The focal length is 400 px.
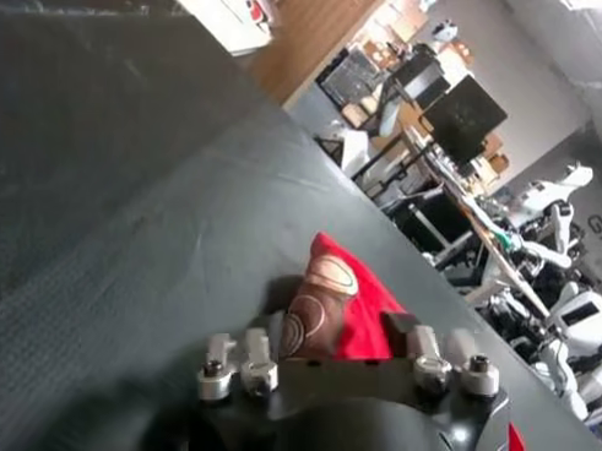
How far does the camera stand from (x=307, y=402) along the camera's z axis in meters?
0.15

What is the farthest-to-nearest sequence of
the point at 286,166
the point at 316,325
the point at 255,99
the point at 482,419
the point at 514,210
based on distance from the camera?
the point at 514,210 → the point at 255,99 → the point at 286,166 → the point at 316,325 → the point at 482,419

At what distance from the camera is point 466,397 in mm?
150

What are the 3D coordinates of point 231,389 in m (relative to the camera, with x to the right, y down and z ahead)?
(-0.028, 0.065, 0.162)

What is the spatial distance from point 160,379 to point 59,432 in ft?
0.14

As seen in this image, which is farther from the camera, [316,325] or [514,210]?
[514,210]

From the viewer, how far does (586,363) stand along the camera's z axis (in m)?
1.68

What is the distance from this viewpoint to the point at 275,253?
0.31 metres

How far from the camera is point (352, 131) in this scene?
10.648 feet

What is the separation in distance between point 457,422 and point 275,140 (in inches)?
15.02

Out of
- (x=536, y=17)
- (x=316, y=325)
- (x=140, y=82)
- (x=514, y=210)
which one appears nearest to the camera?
(x=316, y=325)

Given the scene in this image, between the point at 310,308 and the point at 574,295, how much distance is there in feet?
6.96

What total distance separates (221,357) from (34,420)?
0.07 metres

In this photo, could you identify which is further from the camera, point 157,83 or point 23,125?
point 157,83

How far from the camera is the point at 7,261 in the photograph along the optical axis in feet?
0.50

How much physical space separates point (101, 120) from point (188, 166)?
63 millimetres

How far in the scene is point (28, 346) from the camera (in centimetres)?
13.9

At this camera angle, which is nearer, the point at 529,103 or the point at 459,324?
the point at 459,324

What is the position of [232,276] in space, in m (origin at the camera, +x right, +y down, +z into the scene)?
(-0.042, 0.031, 0.249)

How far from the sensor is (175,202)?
25.3 centimetres

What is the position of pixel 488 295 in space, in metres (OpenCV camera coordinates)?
(0.853, 0.320, 1.788)

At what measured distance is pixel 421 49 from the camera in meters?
3.08

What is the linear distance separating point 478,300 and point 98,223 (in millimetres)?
1893
